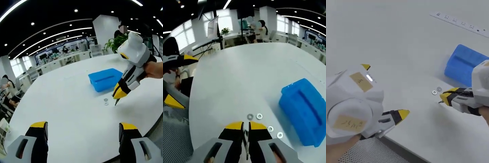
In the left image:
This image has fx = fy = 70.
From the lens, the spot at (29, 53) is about 471.6 cm away.
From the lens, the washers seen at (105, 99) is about 27.4 cm away.
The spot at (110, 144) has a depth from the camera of 11.8 cm.
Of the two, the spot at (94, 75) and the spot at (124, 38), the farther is the spot at (124, 38).
